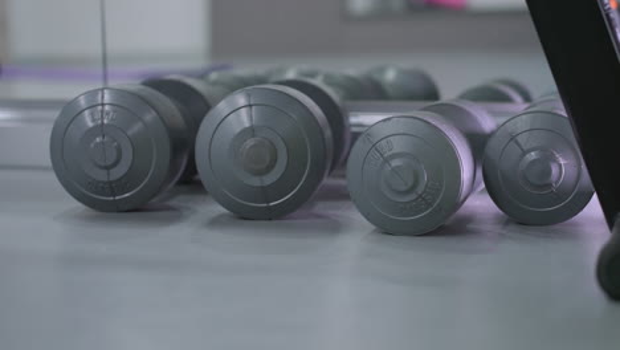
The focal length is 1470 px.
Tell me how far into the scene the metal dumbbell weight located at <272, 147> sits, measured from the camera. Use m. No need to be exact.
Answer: 2.1 m
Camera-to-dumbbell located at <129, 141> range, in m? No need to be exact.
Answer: 2.2 m
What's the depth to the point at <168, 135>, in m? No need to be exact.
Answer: 2.2 m
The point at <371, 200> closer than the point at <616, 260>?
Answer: no
